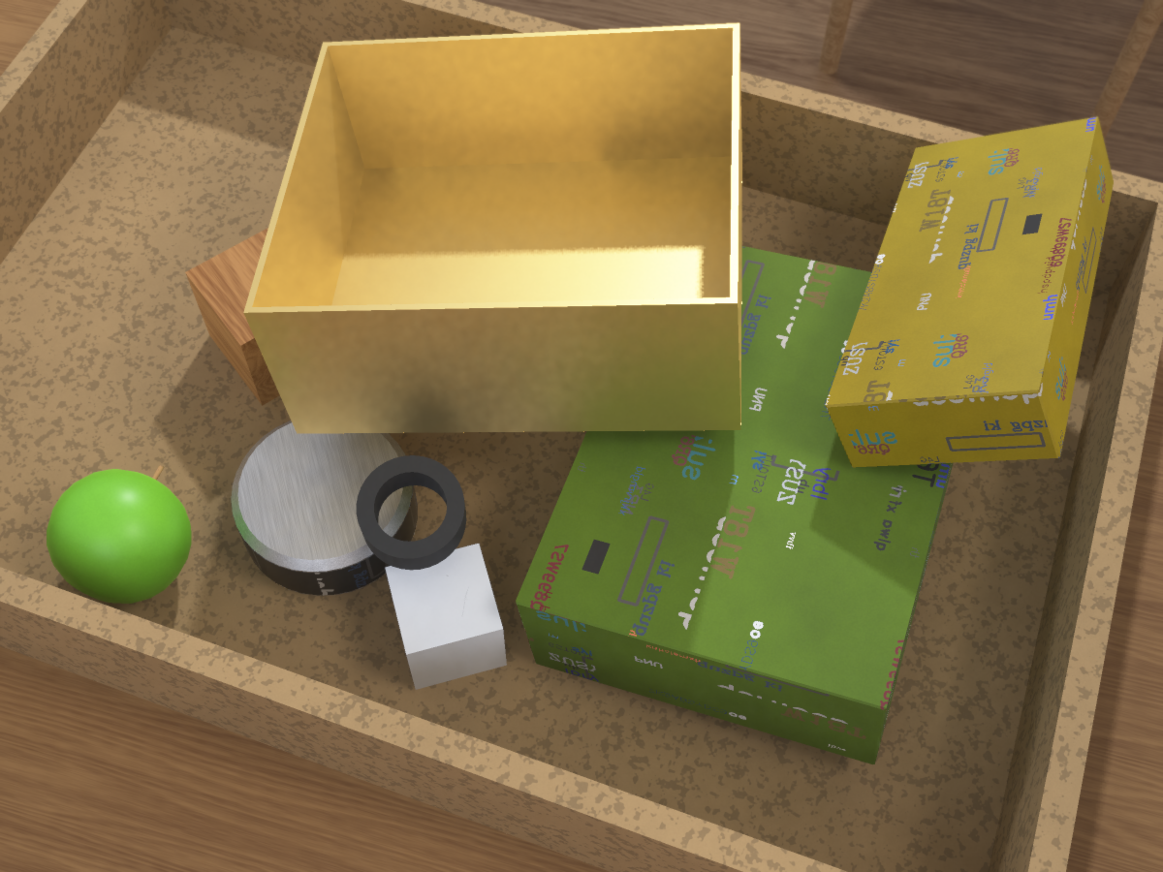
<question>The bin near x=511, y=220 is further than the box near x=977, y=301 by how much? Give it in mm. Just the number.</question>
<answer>105</answer>
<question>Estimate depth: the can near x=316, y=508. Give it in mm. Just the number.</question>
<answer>647</answer>
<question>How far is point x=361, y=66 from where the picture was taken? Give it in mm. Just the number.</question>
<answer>682</answer>
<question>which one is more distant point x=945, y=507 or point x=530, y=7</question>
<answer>point x=530, y=7</answer>
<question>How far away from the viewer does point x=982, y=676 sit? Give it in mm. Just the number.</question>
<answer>645</answer>
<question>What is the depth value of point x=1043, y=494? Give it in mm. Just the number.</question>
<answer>694</answer>
